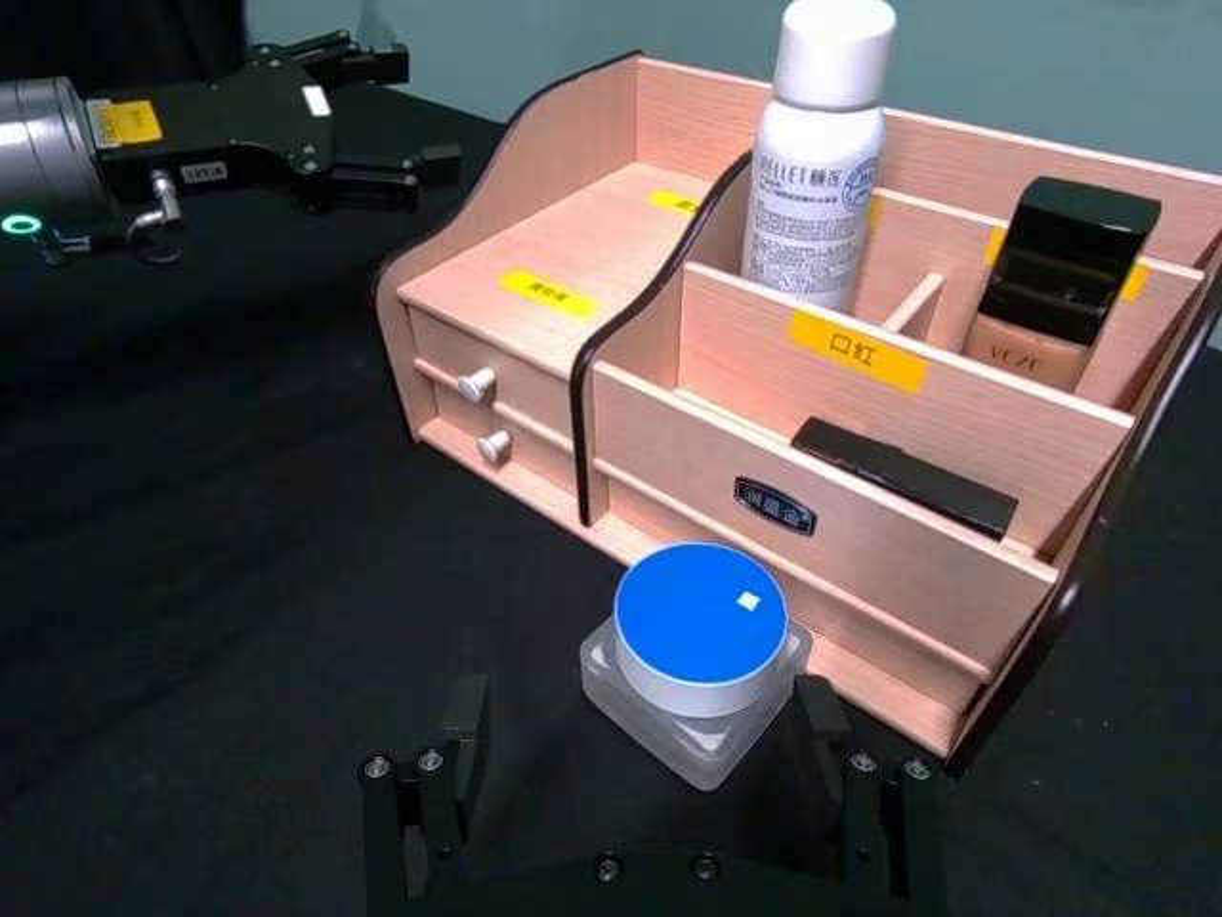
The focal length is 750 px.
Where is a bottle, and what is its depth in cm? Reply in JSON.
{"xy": [821, 132], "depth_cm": 24.6}
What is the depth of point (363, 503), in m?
0.35
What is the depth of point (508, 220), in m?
0.37
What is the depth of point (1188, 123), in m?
0.38
